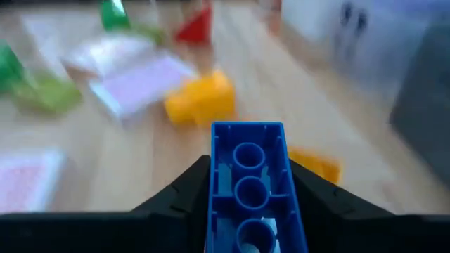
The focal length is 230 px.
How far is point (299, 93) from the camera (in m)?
0.24
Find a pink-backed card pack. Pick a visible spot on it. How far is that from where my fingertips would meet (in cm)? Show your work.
Where the fingertips would meet: pixel (248, 167), depth ≈ 10.9 cm
Pink-backed card pack: pixel (127, 91), depth ≈ 21.4 cm
Ahead = object depth - fingertip depth = 21.4 - 10.9 = 10.5 cm
Right of the fingertips ≈ -10.3 cm
Down from the fingertips ≈ -5.3 cm
Total distance = sqrt(ahead^2 + right^2 + down^2) = sqrt(10.5^2 + (-10.3)^2 + (-5.3)^2) = 15.6 cm
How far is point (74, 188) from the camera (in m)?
0.16
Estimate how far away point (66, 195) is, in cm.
15.5
